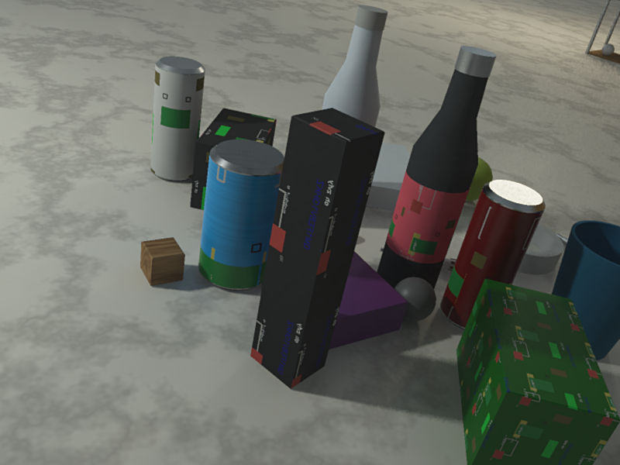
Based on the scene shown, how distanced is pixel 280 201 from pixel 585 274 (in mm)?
281

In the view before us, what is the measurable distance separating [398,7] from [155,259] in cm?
199.9

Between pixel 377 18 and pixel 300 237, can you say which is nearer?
pixel 300 237

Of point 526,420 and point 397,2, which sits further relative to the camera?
point 397,2

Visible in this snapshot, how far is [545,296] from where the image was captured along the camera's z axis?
0.465 metres

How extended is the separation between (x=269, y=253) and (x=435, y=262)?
0.676ft

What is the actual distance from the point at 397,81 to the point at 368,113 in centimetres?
71.2

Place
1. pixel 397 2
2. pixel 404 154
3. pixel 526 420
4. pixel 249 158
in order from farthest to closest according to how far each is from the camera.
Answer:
pixel 397 2 > pixel 404 154 > pixel 249 158 > pixel 526 420

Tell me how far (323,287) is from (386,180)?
356 mm

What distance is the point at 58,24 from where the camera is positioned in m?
1.176

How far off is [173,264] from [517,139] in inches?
30.30

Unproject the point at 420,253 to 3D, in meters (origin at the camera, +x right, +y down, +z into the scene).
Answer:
(0.103, 0.019, 0.545)

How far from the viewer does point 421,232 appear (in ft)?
1.754

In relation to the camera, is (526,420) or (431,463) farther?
(431,463)

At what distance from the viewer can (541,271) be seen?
652 mm

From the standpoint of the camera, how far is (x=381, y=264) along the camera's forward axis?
581 millimetres

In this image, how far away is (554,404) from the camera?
1.182 ft

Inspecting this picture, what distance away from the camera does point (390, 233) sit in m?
0.564

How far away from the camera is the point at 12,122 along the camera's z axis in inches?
29.42

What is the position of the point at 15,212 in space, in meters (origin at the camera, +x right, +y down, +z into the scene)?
(-0.288, -0.019, 0.572)

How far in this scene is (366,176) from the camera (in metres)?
0.374

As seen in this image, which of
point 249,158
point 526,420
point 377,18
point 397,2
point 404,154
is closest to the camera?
point 526,420

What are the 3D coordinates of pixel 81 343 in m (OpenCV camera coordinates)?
(-0.171, 0.083, 0.439)
